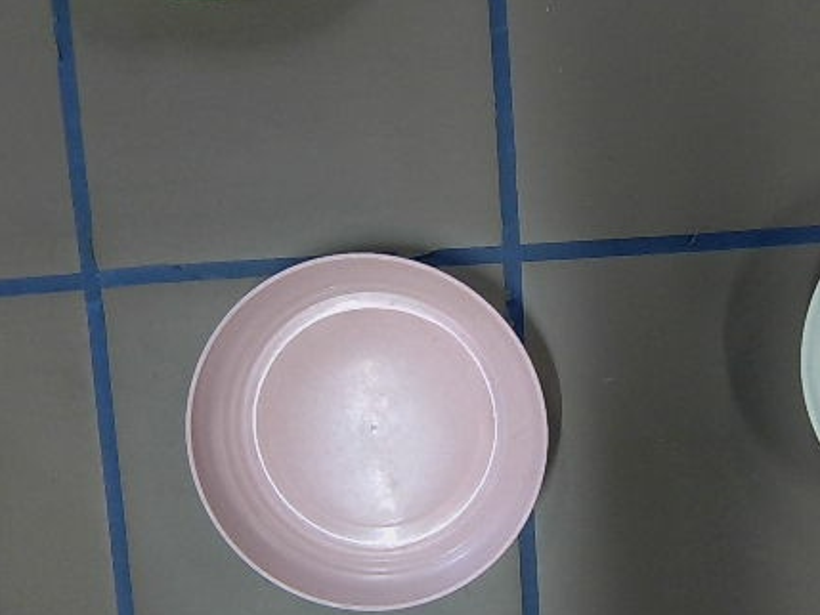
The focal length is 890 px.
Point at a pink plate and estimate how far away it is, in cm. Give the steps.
Pixel: (369, 428)
Opposite edges: (186, 433), (547, 433)
Size in pixels = 547 − 186 = 361 px
True size ≈ 20.5 cm
Depth = focal length × true size ÷ size in pixels = 890 × 20.5 ÷ 361 = 50.5 cm
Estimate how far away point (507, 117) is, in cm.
49.4
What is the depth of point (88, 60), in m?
0.499
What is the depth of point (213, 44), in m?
0.495
